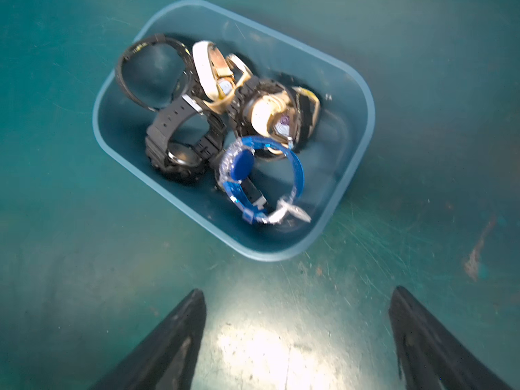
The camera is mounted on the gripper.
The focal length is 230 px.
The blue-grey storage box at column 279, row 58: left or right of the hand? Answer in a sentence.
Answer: The lateral correction needed for the blue-grey storage box is to the left.
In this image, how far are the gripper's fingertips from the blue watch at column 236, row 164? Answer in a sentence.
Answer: The blue watch lies roughly 13.9 centimetres from the fingertips.
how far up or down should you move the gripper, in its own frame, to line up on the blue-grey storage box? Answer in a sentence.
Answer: In the gripper frame, the blue-grey storage box's up/down displacement from the approach line is 8.5 centimetres up.
